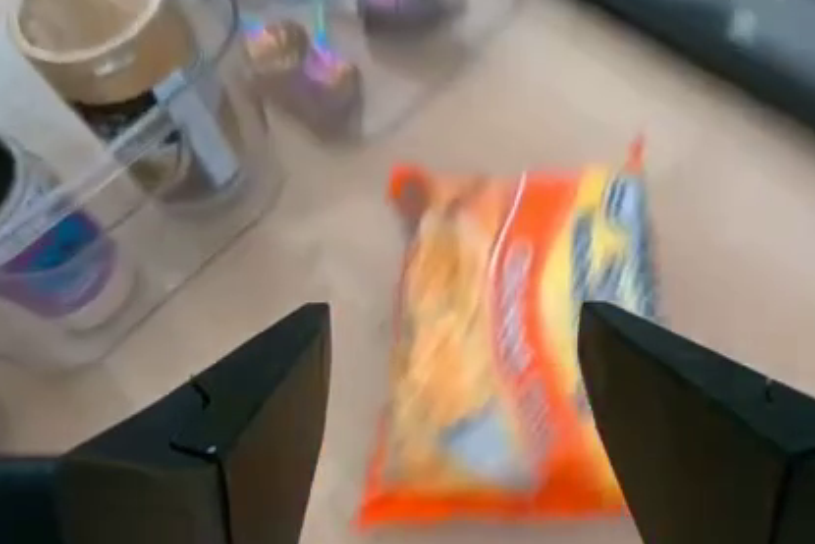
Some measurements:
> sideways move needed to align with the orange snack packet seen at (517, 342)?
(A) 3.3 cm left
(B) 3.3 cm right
(B) 3.3 cm right
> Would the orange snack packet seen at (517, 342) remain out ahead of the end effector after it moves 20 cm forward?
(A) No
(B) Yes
(A) No
